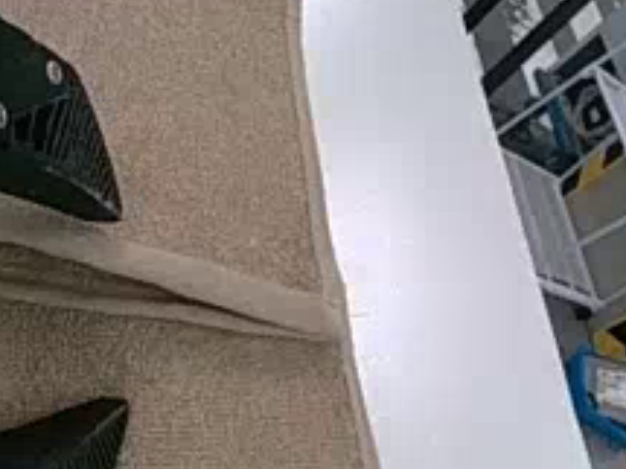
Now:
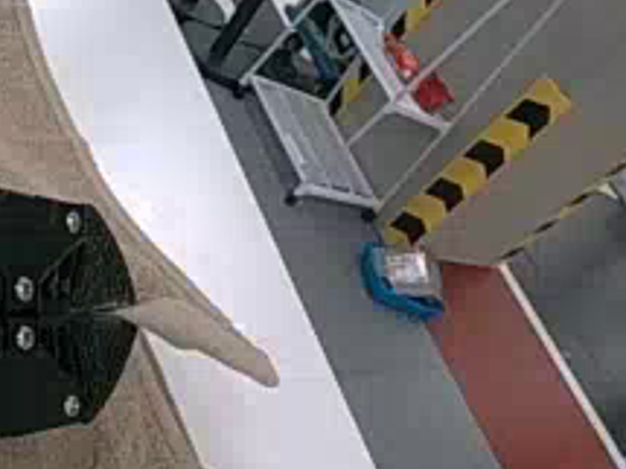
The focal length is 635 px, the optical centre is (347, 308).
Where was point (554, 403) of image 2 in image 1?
out of view
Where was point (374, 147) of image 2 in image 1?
[612, 248]
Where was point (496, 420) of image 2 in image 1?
out of view
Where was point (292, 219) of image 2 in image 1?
hidden
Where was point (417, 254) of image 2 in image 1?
out of view
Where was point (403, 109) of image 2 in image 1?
out of view
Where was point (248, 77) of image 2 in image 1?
hidden
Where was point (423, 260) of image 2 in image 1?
out of view
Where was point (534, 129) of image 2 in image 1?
out of view
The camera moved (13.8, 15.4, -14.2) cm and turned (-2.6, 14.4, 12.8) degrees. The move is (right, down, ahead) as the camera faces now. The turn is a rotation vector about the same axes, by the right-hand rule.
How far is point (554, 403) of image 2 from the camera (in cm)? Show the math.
Same point in image 1: out of view, so can't triangulate
Depth by eye ~ 255.1 cm
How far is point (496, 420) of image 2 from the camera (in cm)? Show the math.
Same point in image 1: out of view, so can't triangulate
Depth by eye ~ 218.1 cm
